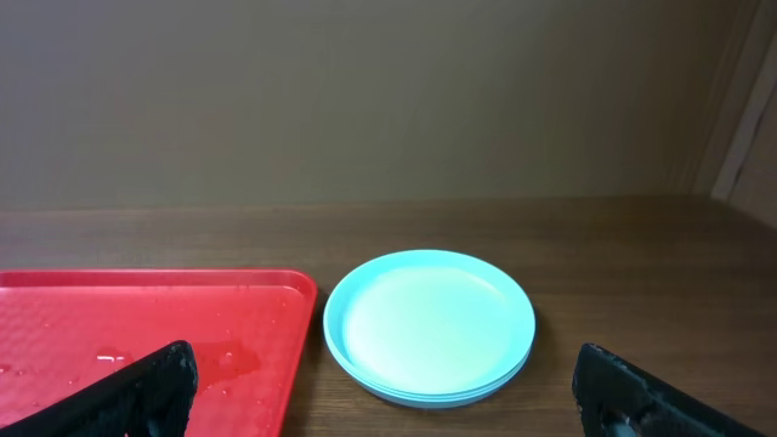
Left of the end effector or right of it, where's the tray near <88, 319>?

left

In gripper-forward terms, how far away is the tray near <88, 319> from the tips, in metres? Just the number.

0.235

